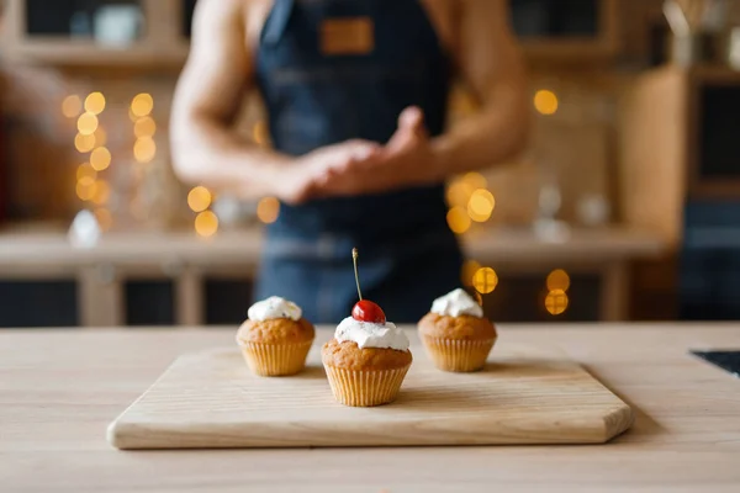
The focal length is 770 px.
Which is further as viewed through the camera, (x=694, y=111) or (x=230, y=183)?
(x=694, y=111)

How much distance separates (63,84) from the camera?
2906mm

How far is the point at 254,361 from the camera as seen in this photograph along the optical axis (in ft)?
2.91

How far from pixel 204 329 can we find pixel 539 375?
0.60 m

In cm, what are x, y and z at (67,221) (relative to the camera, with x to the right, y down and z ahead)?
(-115, -10, 292)

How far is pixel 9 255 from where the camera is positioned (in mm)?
2352

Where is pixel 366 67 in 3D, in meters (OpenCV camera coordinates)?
(-0.01, -0.32, 1.37)

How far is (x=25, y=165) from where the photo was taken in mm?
2932

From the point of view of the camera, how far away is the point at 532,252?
2377mm

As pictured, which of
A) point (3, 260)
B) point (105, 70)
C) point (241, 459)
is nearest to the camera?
point (241, 459)

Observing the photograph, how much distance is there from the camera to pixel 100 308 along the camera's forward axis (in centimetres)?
240

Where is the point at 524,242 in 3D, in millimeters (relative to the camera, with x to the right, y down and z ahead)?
(482, -13, 2396)

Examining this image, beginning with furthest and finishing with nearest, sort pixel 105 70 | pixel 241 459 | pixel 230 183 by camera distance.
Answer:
pixel 105 70
pixel 230 183
pixel 241 459

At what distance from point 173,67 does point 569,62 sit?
1.45 meters

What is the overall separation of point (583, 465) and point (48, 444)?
1.59 ft

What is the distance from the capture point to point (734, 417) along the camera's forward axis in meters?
0.77

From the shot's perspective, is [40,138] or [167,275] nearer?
[167,275]

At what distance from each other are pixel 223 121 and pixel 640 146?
184 cm

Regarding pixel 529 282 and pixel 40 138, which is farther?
pixel 40 138

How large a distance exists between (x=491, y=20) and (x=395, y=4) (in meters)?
0.17

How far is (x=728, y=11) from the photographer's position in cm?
286

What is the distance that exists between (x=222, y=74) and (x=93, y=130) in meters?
1.75

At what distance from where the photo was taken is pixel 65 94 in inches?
115
